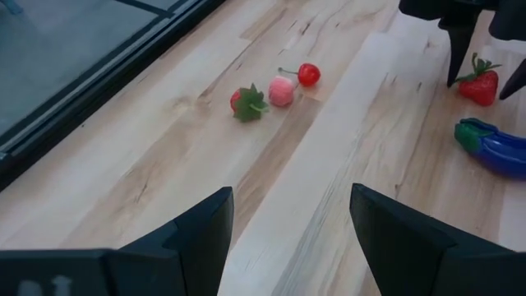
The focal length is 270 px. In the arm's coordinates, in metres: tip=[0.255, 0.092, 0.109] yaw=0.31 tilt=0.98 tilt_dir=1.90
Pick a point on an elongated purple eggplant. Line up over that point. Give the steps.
Elongated purple eggplant: pixel (497, 148)
Going straight down, the gripper lands at: (284, 266)
Error right in the picture ≈ 0.180 m
Error up in the picture ≈ 0.084 m
Picture right, in the arm's axes = (cos(yaw), sin(yaw)) = (cos(0.31), sin(0.31)) = (0.952, 0.305)
Picture up, in the arm's axes = (-sin(yaw), cos(yaw)) = (-0.305, 0.952)
Move = error right * picture right + error up * picture up = 0.180 * (0.952, 0.305) + 0.084 * (-0.305, 0.952) = (0.146, 0.135) m
Goal = tip + move = (0.255, 0.092) + (0.146, 0.135) = (0.401, 0.227) m
Distance to move = sqrt(0.146^2 + 0.135^2) = 0.199 m
Lined up before the move (within 0.02 m)? 0.199 >= 0.02, so no
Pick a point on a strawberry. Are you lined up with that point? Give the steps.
Strawberry: pixel (479, 83)
Going straight down, the gripper lands at: (284, 266)
Error right in the picture ≈ 0.206 m
Error up in the picture ≈ 0.167 m
Picture right, in the arm's axes = (cos(yaw), sin(yaw)) = (cos(0.31), sin(0.31)) = (0.952, 0.305)
Picture up, in the arm's axes = (-sin(yaw), cos(yaw)) = (-0.305, 0.952)
Move = error right * picture right + error up * picture up = 0.206 * (0.952, 0.305) + 0.167 * (-0.305, 0.952) = (0.145, 0.222) m
Goal = tip + move = (0.255, 0.092) + (0.145, 0.222) = (0.400, 0.314) m
Distance to move = sqrt(0.145^2 + 0.222^2) = 0.265 m
Lined up (within 0.02 m)? 0.265 >= 0.02, so no
